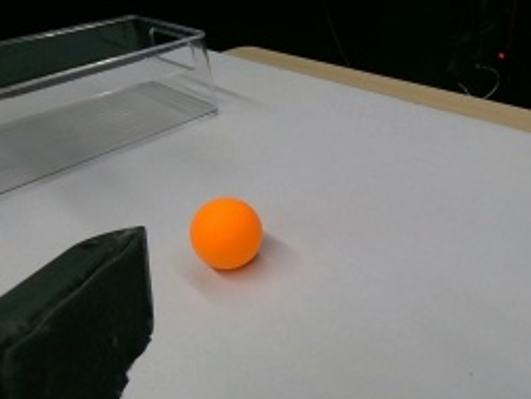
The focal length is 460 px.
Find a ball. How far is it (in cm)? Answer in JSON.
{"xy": [227, 233], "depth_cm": 24.4}
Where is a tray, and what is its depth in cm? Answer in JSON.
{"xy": [39, 52], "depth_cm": 44.3}
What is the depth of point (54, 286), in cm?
6.6
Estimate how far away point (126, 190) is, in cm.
35.1
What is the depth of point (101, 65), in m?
0.358
